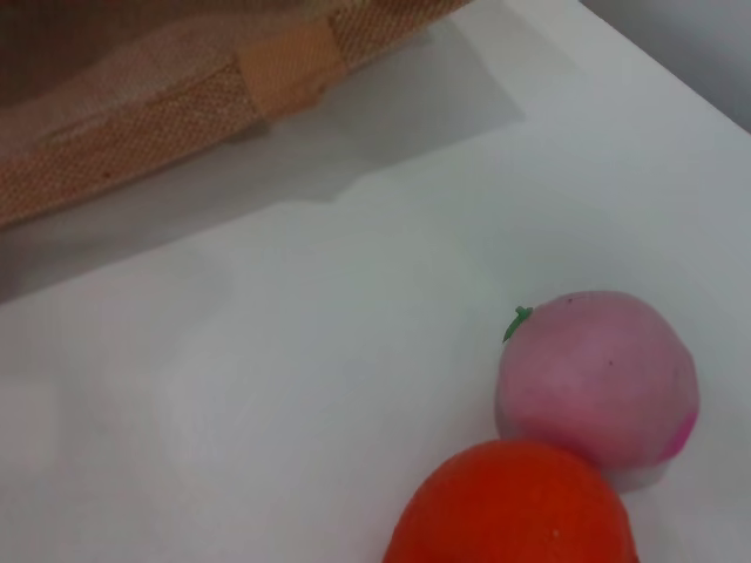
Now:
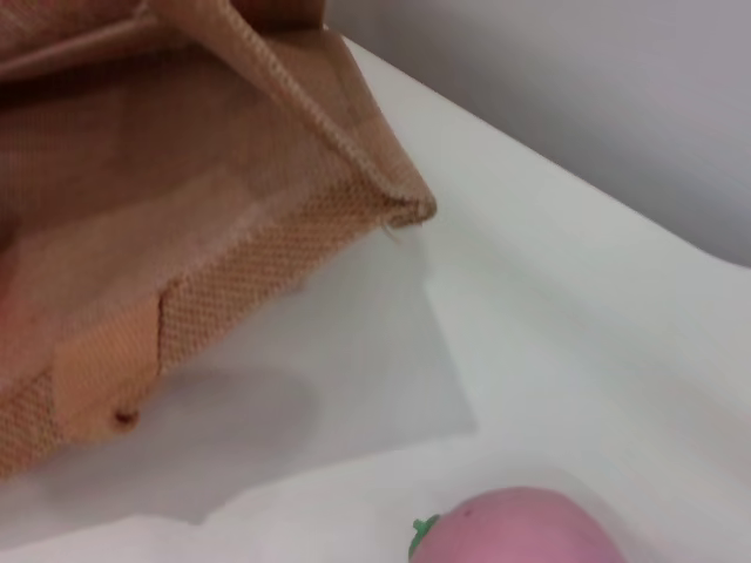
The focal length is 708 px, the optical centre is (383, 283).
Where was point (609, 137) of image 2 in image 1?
[680, 34]
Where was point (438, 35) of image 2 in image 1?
out of view
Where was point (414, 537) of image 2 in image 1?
[506, 335]
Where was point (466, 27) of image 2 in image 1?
out of view
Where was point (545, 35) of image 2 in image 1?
out of view
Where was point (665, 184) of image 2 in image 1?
[722, 84]
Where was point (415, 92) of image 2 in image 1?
out of view
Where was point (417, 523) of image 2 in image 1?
[508, 325]
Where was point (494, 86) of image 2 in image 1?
out of view
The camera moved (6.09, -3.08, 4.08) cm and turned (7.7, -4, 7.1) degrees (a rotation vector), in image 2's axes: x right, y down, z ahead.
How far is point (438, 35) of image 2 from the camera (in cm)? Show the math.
Match in image 1: out of view, so can't triangulate
Depth ≈ 38.8 cm
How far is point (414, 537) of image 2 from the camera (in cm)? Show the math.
Match in image 1: (506, 335)
Lens distortion: small
Without the rotation = (506, 335) rotated by (-7.7, 4, -7.1) degrees = (572, 414)
Disparity in x = 572 - 414 = 158 px
Pixels from centre = 572 - 383 = 189 px
Depth = (focal length · move right - pixels from centre · move ahead) / disparity = (708 · 6.09 - 189 · 4.08) / 158 = (4311.72 - 771.12) / 158 = 3540.6 / 158 = 22.4 cm
